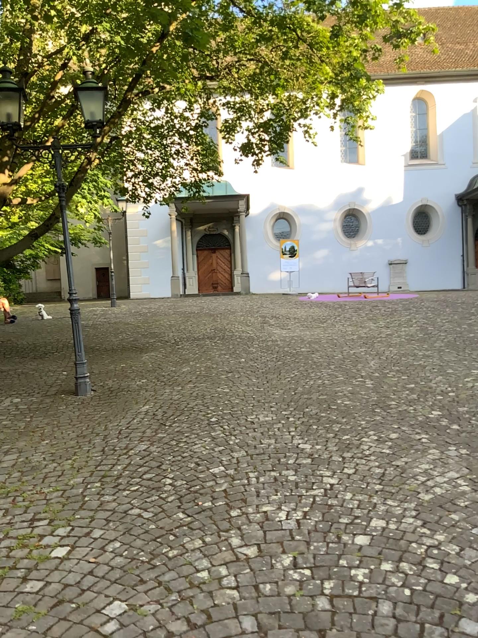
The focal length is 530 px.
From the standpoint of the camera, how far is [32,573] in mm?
2346

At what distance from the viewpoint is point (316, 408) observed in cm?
463

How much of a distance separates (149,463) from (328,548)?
1.59 metres

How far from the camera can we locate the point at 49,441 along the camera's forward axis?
14.3ft

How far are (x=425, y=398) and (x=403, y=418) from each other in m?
0.61

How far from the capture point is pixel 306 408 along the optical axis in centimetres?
465

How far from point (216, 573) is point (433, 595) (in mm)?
864

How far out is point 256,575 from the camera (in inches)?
86.9

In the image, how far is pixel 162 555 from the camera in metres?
2.42

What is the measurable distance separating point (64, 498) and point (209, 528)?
104 centimetres

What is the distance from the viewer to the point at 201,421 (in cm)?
448

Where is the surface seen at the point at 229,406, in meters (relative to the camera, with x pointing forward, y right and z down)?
(4.87, -0.08, 0.87)

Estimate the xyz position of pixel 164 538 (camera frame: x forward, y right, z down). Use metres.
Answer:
(2.57, -0.36, 1.10)

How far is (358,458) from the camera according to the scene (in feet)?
11.2

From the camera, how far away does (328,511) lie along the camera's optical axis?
2.72m

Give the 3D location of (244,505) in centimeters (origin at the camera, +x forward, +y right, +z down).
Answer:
(283, 3, 104)
